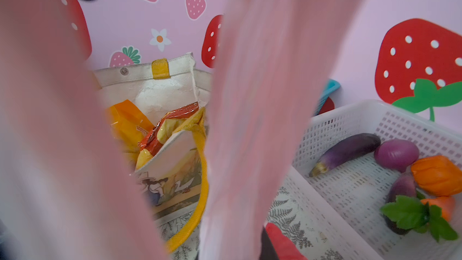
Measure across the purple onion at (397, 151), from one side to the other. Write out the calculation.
True size ≈ 6.2 cm
Opposite edges: (392, 169), (401, 139)
Apparent size = sqrt((401 - 392)^2 + (169 - 139)^2) = 31 px
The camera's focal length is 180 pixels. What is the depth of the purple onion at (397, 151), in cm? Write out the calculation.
Distance from the camera = focal length * true size / apparent size = 180 * 6.2 / 31 = 36.0 cm
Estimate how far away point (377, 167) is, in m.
0.417
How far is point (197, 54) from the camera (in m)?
0.649
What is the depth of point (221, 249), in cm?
6.7
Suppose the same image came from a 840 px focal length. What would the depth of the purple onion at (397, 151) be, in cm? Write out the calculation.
Distance from the camera = focal length * true size / apparent size = 840 * 6.2 / 31 = 168.0 cm
